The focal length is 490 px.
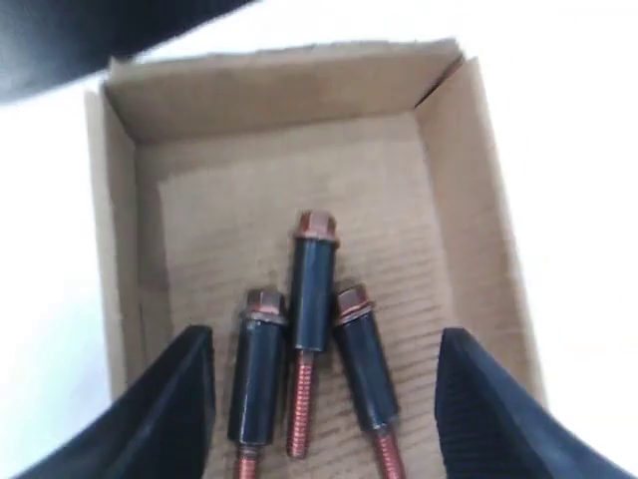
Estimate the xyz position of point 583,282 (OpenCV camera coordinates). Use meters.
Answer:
(0.119, 0.029, 0.223)

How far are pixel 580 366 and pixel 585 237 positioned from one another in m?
0.058

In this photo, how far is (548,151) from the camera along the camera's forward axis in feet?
0.731

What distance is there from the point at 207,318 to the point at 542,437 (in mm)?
136

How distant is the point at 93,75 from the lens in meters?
0.183

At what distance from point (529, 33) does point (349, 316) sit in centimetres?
15.4

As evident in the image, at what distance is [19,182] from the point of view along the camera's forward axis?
169 mm

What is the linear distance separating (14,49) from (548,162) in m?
0.220

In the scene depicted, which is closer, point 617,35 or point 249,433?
point 249,433

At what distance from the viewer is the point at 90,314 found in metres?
0.175

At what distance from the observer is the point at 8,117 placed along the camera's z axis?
0.172 meters

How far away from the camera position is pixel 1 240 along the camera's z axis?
0.551ft

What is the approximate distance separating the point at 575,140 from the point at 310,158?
122mm

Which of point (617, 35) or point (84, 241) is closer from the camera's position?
point (84, 241)

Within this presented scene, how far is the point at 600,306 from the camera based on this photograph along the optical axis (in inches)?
8.85

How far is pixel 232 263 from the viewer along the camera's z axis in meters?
0.198

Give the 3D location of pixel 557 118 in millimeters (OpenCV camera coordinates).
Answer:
(108, -45, 225)

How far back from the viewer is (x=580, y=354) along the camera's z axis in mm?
222

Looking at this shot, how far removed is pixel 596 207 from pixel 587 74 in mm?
62

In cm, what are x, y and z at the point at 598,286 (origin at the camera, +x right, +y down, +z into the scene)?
(12.6, 3.1, 22.5)
